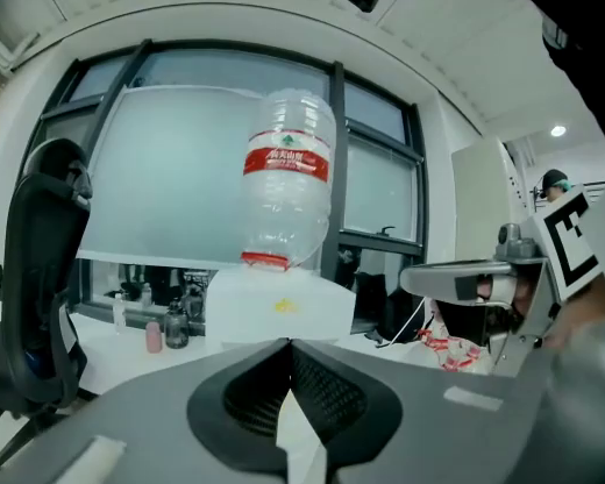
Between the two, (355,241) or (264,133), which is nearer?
(264,133)

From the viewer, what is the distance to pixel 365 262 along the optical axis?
1.229 meters

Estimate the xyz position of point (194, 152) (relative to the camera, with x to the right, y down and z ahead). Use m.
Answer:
(-0.615, -0.535, 0.869)

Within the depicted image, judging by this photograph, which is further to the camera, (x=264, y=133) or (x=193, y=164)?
(x=193, y=164)

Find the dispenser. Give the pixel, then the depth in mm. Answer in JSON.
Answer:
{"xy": [279, 306], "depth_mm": 287}

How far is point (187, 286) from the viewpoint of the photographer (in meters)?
0.888

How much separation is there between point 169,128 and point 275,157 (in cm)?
103.8

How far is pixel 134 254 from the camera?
0.737 metres

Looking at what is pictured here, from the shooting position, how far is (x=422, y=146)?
1427mm

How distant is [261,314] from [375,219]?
3.920ft

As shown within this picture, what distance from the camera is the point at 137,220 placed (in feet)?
2.467

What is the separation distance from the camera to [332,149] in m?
0.416

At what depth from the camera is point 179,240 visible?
83.4cm

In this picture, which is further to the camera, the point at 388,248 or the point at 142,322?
the point at 388,248

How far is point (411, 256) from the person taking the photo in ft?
4.586

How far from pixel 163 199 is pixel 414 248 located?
1805 mm

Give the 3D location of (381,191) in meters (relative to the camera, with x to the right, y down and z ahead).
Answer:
(0.604, -0.394, 1.294)

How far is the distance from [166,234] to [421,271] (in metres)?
1.084
